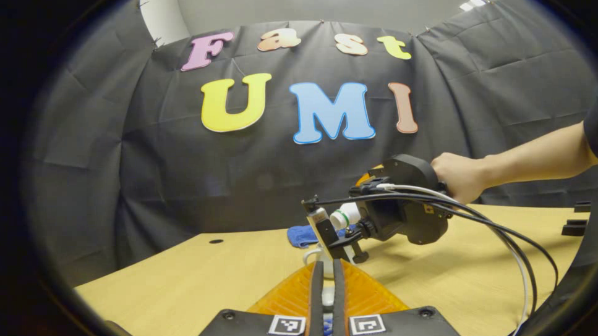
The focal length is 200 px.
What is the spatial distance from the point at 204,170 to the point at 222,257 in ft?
1.495

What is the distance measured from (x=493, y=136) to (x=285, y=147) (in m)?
1.024

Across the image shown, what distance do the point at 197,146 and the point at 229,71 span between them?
1.515ft

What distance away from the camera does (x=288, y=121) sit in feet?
2.705

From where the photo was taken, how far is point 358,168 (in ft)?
2.688

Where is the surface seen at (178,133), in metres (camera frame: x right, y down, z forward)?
(-0.569, -0.187, 0.796)

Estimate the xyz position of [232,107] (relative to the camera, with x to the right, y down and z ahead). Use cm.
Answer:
(-30.8, -30.9, 83.0)

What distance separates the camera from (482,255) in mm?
217

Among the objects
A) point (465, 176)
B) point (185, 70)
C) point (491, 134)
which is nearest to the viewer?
point (465, 176)

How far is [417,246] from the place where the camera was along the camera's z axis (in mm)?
370

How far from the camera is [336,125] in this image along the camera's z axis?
2.718 ft

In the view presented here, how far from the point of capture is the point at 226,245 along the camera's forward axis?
0.604 m

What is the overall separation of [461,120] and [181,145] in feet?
4.668

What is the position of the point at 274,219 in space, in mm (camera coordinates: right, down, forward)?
(-105, 242, 807)

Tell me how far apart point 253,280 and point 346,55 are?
3.800 ft

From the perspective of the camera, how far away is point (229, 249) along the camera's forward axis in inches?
21.86

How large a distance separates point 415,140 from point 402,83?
14.76 inches

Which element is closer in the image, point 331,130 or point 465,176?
point 465,176

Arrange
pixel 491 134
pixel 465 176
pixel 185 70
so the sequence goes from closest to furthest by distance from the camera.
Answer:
pixel 465 176 → pixel 491 134 → pixel 185 70

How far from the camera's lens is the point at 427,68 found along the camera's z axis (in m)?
0.887

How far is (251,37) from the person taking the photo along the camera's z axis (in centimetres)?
93.0

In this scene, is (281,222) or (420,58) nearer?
(281,222)

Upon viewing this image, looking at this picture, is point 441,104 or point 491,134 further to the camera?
point 441,104
